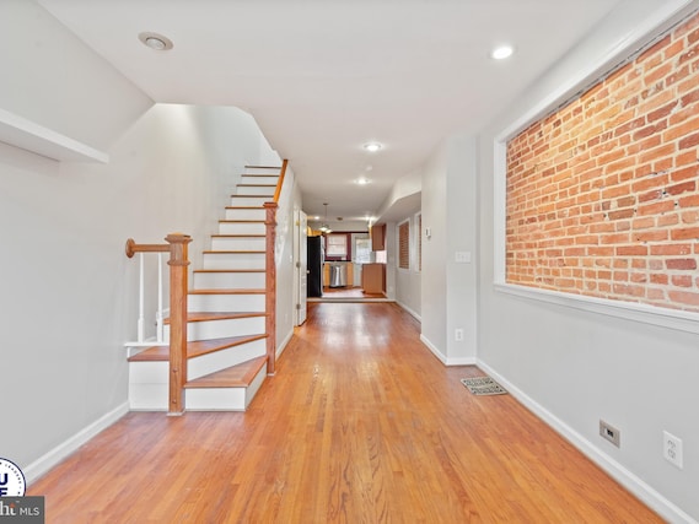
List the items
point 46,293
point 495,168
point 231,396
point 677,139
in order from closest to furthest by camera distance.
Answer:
point 677,139
point 46,293
point 231,396
point 495,168

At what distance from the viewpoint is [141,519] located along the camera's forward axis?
1426mm

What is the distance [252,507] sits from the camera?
4.93 ft

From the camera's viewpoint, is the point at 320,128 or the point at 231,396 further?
the point at 320,128

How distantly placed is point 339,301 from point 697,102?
7.60m

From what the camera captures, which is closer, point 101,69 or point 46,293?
point 46,293

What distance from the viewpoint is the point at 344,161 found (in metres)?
4.38

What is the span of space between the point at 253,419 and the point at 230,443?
32cm

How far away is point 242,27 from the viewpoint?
5.82 feet

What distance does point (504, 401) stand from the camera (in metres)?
2.59

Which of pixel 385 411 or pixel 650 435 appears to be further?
pixel 385 411

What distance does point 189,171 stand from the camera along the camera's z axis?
3.62m

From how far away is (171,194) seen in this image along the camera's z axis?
3156 mm

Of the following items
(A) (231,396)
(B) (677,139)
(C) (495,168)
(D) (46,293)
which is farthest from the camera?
(C) (495,168)

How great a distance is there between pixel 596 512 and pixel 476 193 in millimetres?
2632

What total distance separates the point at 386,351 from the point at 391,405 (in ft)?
5.00

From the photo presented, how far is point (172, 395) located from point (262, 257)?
74.6 inches

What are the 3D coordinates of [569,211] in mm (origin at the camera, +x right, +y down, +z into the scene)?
(1357, -310, 2159)

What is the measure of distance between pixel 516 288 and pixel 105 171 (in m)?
2.92

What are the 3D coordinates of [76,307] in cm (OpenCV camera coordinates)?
(-150, 25, 195)

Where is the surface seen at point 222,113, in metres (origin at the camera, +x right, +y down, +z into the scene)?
(-1.69, -1.99, 4.74)

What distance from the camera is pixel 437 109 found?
2808mm

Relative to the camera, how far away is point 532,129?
8.48 feet
